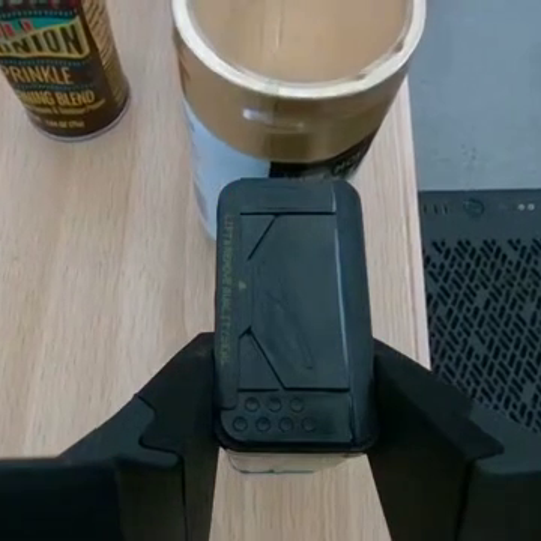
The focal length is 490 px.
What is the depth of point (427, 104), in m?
1.342
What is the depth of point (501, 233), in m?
0.574
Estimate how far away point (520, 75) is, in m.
1.378
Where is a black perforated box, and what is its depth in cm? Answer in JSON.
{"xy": [526, 346], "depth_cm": 52.9}
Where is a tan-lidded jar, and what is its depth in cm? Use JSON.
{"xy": [296, 75], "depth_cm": 10.3}
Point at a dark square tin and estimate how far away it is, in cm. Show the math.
Location: (289, 301)
Opposite edges: (290, 178), (296, 450)
Apparent size = sqrt((296 - 290)^2 + (450 - 178)^2) = 272 px
Actual size ≈ 5.5 cm
Distance = focal length * actual size / apparent size = 490 * 5.5 / 272 = 9.9 cm
